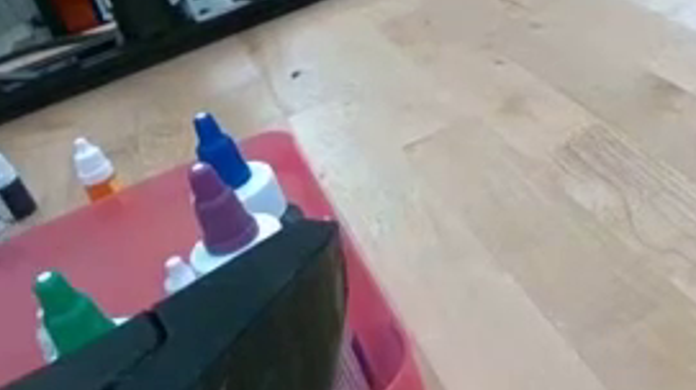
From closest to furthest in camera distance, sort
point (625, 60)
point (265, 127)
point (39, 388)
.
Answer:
point (39, 388)
point (625, 60)
point (265, 127)

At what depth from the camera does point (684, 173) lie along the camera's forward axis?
35.6 centimetres

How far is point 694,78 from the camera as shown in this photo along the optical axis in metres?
0.417

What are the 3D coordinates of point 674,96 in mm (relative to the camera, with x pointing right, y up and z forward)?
(170, 51, 410)

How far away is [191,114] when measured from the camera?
59.6 cm

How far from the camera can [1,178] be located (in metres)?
0.522

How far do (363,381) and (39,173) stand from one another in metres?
0.397

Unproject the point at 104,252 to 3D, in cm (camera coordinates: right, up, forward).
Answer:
(-10.1, -2.3, 37.7)

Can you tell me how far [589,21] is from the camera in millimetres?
515

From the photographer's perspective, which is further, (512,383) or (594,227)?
(594,227)

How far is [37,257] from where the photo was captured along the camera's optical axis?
1.219ft

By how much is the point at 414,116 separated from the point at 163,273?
0.174m

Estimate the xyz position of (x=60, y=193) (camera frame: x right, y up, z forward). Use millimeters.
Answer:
(-175, 3, 551)

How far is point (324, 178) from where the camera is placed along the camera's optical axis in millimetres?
459

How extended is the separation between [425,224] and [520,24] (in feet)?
0.708

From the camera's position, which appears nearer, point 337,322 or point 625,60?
point 337,322

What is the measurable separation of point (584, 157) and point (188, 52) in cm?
41.0

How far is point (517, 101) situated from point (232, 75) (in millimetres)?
254

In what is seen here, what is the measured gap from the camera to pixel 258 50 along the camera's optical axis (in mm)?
660

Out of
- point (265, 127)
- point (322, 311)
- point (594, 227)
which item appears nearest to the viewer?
point (322, 311)

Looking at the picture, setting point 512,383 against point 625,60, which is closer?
point 512,383

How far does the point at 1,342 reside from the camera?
14.93 inches

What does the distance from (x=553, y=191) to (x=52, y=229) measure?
0.216 meters
